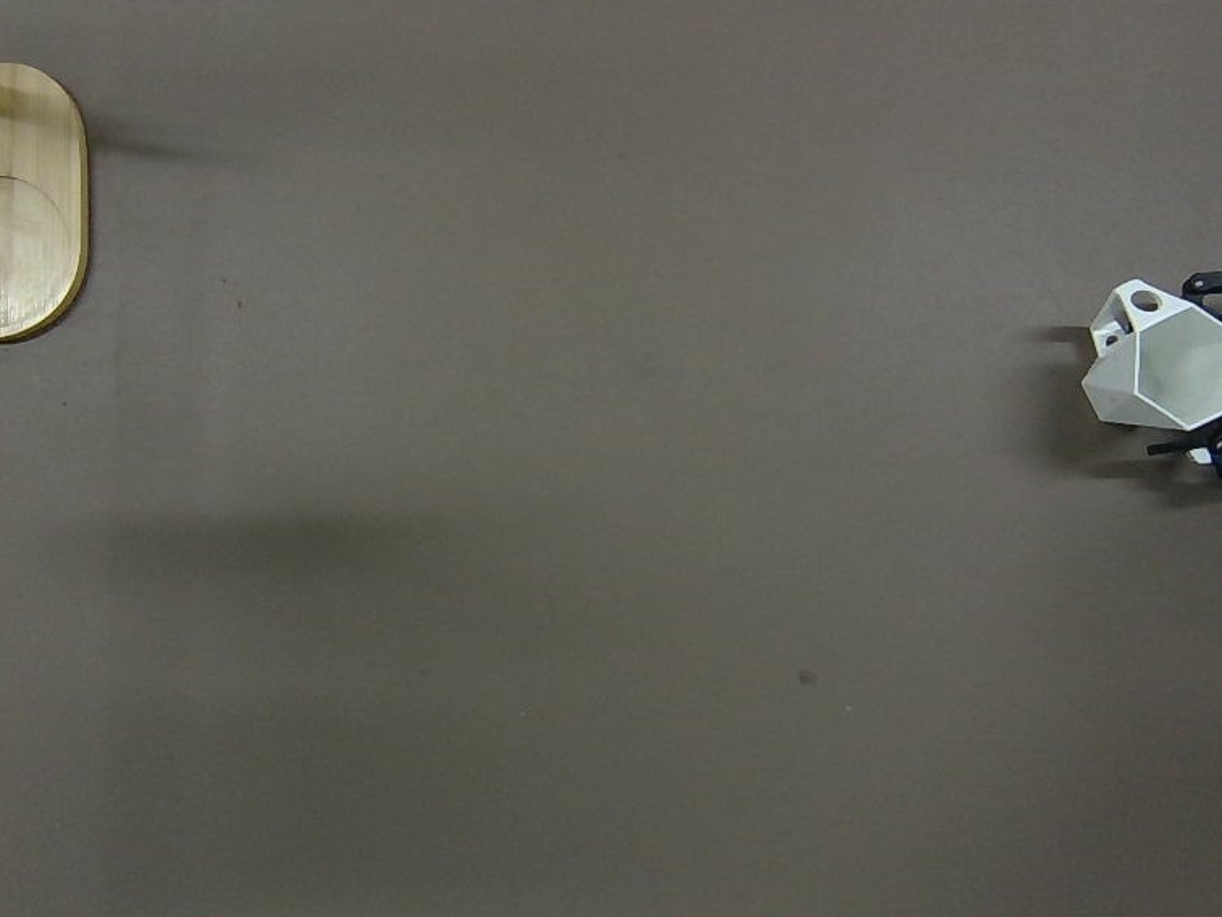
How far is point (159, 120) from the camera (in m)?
0.87
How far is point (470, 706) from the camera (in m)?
0.84
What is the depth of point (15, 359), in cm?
84.7
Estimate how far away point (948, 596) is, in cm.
84.3
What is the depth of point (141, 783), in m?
0.82
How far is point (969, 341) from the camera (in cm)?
85.4
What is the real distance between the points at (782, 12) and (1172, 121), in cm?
32.4
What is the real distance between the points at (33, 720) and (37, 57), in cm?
51.6
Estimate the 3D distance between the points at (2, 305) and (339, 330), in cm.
25.8
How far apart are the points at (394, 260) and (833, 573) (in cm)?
42.0
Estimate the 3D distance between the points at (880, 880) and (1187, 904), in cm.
23.0
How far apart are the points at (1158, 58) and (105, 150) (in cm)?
83.8
